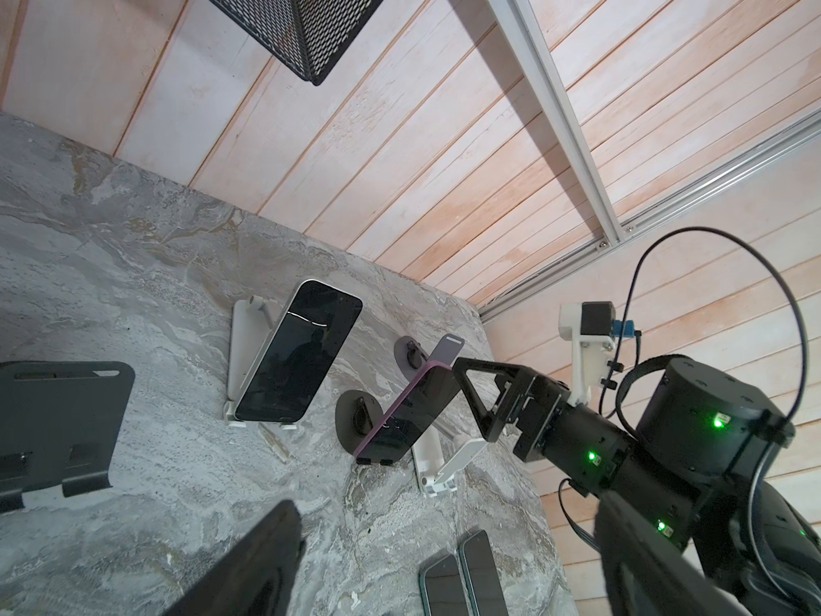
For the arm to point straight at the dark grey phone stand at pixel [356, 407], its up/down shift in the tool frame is 21.4 cm down.
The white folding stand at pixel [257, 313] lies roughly 36.5 cm from the fingertips.
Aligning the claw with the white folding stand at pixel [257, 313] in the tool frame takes 20.7 cm left and 8.0 cm down.
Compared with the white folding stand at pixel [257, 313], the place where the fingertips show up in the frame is lower.
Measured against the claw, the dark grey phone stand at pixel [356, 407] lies left.
